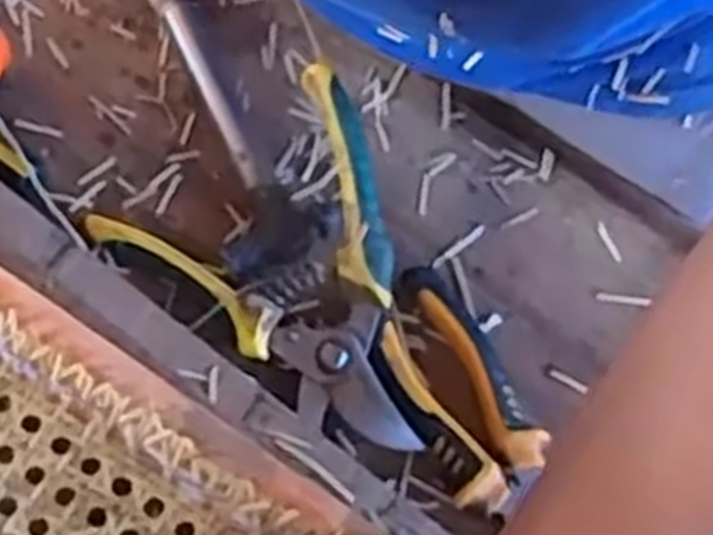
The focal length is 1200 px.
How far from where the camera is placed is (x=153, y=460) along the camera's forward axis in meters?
0.428

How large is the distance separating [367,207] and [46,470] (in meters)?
0.205

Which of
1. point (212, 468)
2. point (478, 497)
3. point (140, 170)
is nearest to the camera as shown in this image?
point (212, 468)

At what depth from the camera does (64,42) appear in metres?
0.635

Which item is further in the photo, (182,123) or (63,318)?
(182,123)

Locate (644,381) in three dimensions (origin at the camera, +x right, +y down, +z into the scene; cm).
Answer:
(7.5, 2.9, 31.6)

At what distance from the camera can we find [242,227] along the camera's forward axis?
59.3 cm

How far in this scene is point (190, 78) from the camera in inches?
24.57

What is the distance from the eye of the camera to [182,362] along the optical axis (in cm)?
53.5

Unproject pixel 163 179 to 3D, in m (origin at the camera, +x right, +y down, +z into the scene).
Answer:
(-0.097, -0.044, 0.602)

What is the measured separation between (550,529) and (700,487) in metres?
0.052

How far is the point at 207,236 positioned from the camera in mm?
589

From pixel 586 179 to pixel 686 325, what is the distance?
12.75 inches

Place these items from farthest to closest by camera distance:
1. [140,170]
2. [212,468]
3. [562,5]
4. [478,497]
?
1. [140,170]
2. [478,497]
3. [212,468]
4. [562,5]

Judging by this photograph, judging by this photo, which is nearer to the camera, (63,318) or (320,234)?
(63,318)

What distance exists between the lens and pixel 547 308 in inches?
23.35

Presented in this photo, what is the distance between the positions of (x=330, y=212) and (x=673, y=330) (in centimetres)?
29.0

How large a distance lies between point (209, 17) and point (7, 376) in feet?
0.891

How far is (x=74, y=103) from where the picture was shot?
2.035 feet

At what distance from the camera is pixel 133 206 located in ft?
1.948

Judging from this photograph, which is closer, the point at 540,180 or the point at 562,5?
the point at 562,5

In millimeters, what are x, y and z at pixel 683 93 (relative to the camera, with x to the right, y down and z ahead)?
(142, -76, 530)

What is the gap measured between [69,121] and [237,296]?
0.142 m
